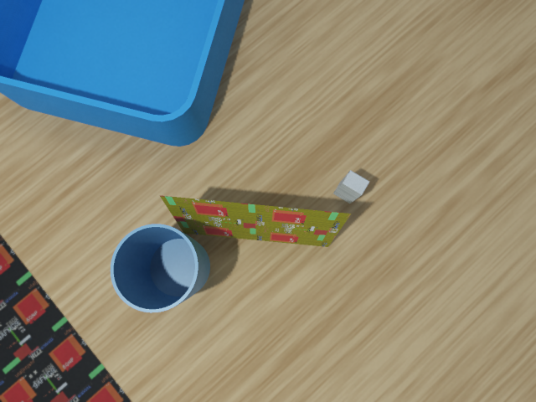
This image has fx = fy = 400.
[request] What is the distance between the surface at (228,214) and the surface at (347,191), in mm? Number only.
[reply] 120
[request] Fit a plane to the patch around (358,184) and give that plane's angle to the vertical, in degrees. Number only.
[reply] 90
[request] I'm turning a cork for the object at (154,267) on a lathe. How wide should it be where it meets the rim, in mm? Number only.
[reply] 64
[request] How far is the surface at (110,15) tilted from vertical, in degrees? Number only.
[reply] 90
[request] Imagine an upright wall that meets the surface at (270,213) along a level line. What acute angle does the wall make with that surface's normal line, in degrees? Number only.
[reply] 79
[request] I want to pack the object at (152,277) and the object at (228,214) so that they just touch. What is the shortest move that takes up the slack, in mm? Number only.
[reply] 4
